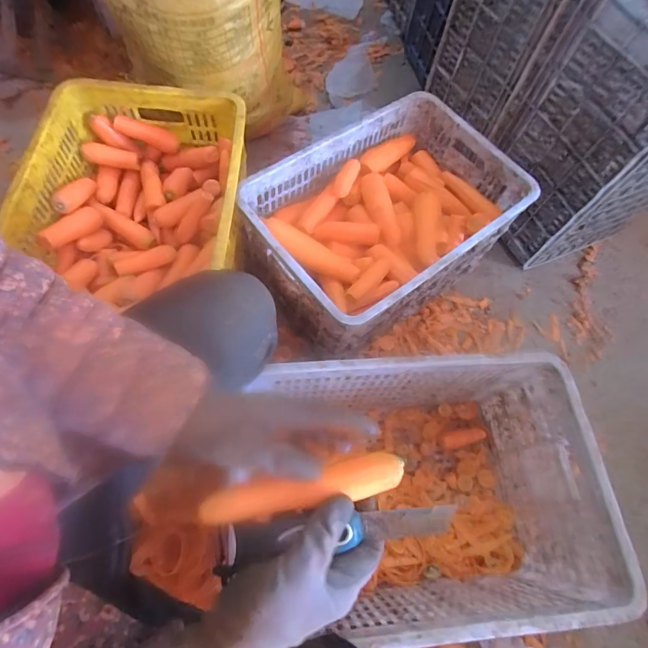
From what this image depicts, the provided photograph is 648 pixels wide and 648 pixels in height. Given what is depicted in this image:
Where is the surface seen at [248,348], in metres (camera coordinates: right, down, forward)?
(-0.088, 0.029, 0.450)

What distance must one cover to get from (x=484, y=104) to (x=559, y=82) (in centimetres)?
20.4

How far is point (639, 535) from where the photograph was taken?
33.06 inches

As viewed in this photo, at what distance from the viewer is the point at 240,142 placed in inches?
29.29

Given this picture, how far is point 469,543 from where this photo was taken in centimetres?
73.7

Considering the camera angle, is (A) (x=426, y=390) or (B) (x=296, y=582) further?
(A) (x=426, y=390)

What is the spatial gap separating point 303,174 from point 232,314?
49.9 cm

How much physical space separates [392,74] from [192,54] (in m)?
0.81

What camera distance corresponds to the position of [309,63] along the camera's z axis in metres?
1.39

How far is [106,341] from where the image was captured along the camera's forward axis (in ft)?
0.94

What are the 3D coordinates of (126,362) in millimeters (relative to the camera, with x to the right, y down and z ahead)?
(-145, 29, 282)

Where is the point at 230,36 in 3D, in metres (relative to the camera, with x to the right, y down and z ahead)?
(-0.204, -0.614, 0.855)

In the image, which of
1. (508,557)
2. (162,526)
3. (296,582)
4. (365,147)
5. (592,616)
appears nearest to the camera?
(296,582)

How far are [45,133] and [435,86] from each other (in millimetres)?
952

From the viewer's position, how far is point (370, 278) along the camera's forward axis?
29.32 inches

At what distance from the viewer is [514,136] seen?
954mm

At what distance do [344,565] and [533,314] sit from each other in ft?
3.38

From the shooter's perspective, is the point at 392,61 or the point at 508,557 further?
the point at 392,61

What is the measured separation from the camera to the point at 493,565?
0.72 m

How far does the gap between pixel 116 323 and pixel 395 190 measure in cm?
74.8

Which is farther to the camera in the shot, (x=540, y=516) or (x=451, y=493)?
(x=451, y=493)

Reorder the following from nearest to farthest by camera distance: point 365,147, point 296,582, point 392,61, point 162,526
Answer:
point 296,582
point 162,526
point 365,147
point 392,61

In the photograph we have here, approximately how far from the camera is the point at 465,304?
1.02 meters
